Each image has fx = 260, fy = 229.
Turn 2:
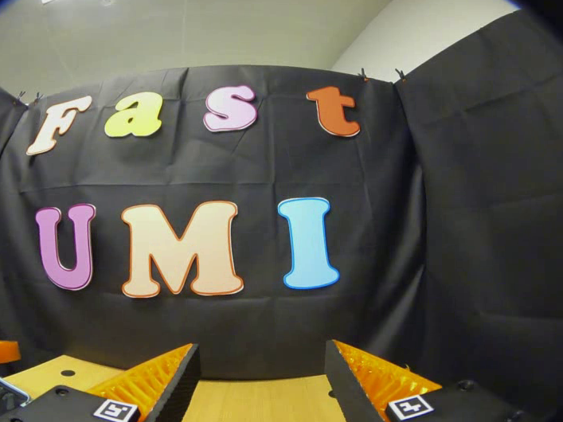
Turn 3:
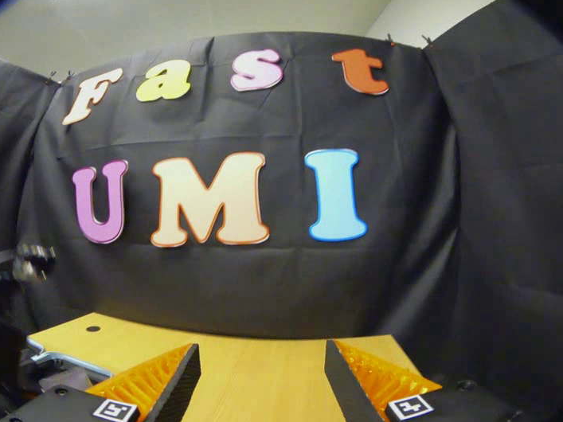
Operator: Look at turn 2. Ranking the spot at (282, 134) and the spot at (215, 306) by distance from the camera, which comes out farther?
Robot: the spot at (282, 134)
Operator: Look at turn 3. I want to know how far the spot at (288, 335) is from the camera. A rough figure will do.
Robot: around 30 inches
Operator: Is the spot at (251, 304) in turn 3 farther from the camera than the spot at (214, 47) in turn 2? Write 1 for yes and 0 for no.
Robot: 0
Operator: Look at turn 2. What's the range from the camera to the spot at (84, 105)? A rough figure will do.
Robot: around 30 inches
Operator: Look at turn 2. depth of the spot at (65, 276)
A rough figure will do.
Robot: around 23 inches
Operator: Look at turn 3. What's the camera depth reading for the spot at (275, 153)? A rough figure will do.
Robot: around 32 inches
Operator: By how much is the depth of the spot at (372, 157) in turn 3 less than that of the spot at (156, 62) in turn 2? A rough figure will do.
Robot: 39 inches
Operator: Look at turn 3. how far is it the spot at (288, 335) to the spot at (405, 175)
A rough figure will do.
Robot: around 28 inches
